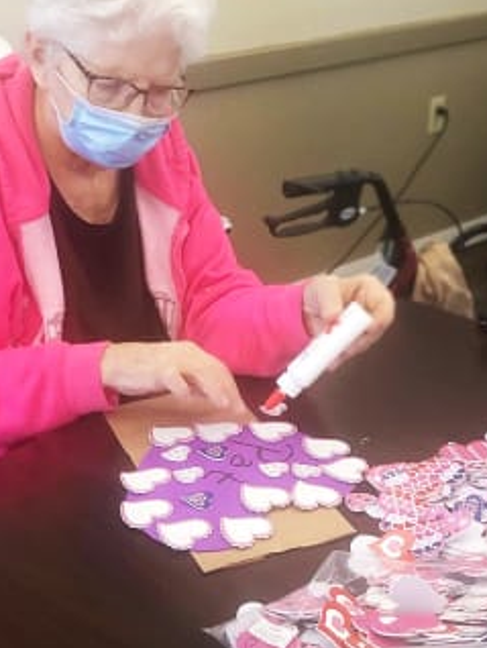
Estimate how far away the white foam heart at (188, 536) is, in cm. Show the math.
Edge pixels: (158, 539), (212, 531)
Physical span ≈ 5.1 cm
Span in the image = √((212 − 158)² + (539 − 531)²) = 55 px
Focal length ≈ 1030 px
Distance = focal length × physical span / span in the image = 1030 × 5.1 / 55 = 95.5 cm
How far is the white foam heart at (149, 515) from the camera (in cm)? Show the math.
Edge pixels: (120, 513), (172, 511)
Physical span ≈ 5.1 cm
Span in the image = √((172 − 120)² + (513 − 511)²) = 52 px
Distance = focal length × physical span / span in the image = 1030 × 5.1 / 52 = 101.0 cm
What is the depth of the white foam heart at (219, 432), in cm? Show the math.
Edge pixels: (195, 430), (242, 427)
Physical span ≈ 5.3 cm
Span in the image = √((242 − 195)² + (430 − 427)²) = 47 px
Distance = focal length × physical span / span in the image = 1030 × 5.3 / 47 = 116.1 cm
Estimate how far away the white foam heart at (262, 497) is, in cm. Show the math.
Edge pixels: (240, 497), (290, 502)
Physical span ≈ 5.0 cm
Span in the image = √((290 − 240)² + (502 − 497)²) = 50 px
Distance = focal length × physical span / span in the image = 1030 × 5.0 / 50 = 103.0 cm
